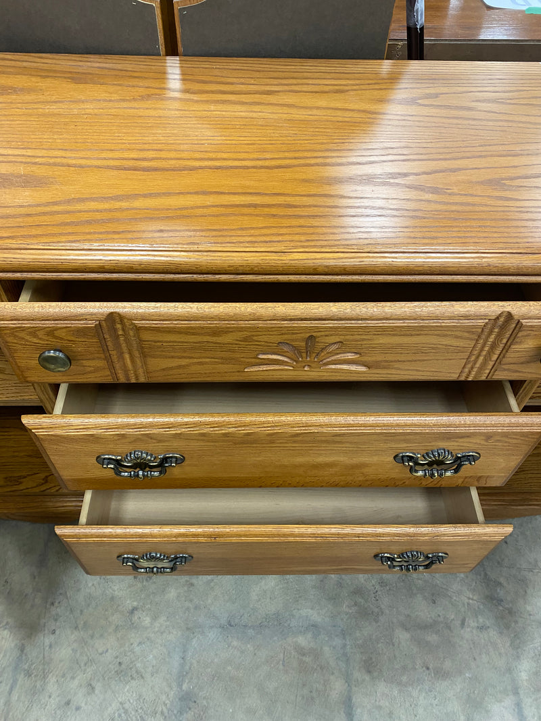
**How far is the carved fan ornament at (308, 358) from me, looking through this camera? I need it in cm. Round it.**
100 centimeters.

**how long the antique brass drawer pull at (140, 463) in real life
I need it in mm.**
119 millimeters.

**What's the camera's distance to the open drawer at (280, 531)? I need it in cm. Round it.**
109 centimeters.

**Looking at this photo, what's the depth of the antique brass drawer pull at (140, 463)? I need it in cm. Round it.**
107 centimeters.

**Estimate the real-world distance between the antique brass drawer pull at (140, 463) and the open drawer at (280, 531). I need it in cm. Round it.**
22 centimeters.

